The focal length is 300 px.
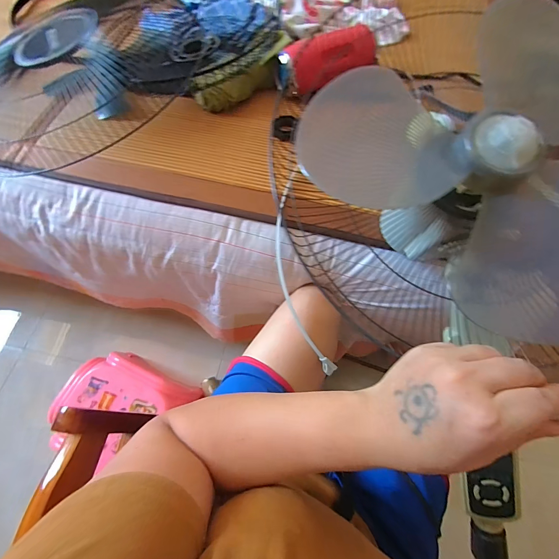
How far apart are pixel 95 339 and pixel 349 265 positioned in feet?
3.046

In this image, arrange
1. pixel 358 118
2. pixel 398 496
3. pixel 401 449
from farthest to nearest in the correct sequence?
1. pixel 398 496
2. pixel 358 118
3. pixel 401 449

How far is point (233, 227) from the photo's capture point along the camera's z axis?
0.486 meters

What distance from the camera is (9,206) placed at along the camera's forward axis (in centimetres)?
52.0

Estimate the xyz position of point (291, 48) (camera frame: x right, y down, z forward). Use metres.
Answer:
(0.021, -0.411, 0.540)

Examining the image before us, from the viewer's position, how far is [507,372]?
0.186m

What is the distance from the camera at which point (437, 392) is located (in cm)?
18.8

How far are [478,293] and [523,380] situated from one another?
19.9 cm

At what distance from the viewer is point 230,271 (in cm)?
51.6

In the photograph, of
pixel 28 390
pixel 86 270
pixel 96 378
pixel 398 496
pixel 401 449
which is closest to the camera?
pixel 401 449

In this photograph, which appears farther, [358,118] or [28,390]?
[28,390]

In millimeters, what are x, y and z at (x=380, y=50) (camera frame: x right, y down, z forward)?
(222, -504, 667)

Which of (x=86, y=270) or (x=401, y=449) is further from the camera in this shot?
(x=86, y=270)

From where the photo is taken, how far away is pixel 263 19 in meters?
0.605

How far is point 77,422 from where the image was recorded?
336mm

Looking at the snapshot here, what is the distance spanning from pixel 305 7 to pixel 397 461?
84.9 cm

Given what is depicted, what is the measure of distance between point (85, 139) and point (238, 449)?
1.906ft

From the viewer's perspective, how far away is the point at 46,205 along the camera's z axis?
20.08 inches

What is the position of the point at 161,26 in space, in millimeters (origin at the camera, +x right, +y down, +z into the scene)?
(-252, -540, 649)

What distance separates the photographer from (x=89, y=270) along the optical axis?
24.22 inches

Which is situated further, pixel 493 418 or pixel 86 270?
pixel 86 270

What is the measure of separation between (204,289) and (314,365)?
254mm

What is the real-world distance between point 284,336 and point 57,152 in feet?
1.651
